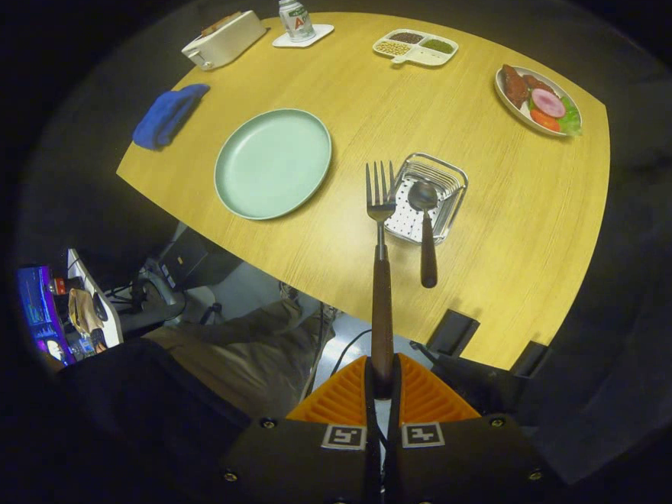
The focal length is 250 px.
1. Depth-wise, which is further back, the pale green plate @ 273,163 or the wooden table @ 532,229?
pale green plate
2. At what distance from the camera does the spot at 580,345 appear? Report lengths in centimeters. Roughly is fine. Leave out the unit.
26
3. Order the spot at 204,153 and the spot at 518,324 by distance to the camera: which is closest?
spot at 518,324
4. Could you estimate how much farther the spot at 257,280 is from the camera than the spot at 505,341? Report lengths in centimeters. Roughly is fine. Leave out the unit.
102
